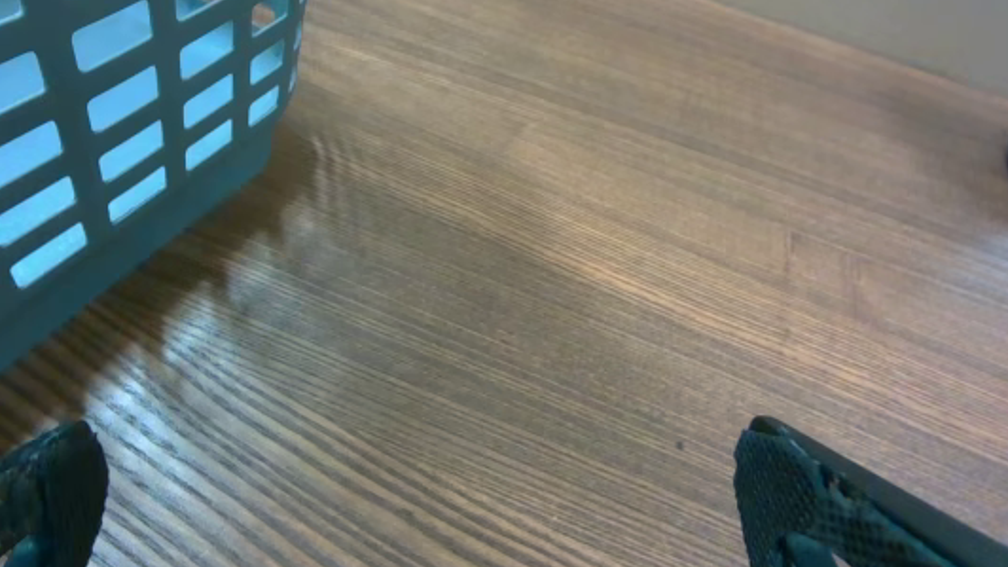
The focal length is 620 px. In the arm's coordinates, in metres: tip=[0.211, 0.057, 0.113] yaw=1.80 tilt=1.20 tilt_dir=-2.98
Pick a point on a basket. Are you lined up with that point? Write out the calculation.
Basket: pixel (57, 33)
Where the gripper would land, going straight down: below the picture
Gap right in the picture ≈ -0.093 m
Gap up in the picture ≈ 0.101 m
Picture right, in the arm's axes = (cos(yaw), sin(yaw)) = (cos(1.80), sin(1.80)) = (-0.227, 0.974)
Picture up, in the arm's axes = (-sin(yaw), cos(yaw)) = (-0.974, -0.227)
Move = gap right × picture right + gap up × picture up = -0.093 × (-0.227, 0.974) + 0.101 × (-0.974, -0.227) = (-0.077, -0.114) m
New position = tip + move = (0.211, 0.057) + (-0.077, -0.114) = (0.134, -0.057) m
Length of the move = √((-0.077)² + (-0.114)²) = 0.138 m
Lined up (within 0.02 m)? 0.138 ≥ 0.02, so no
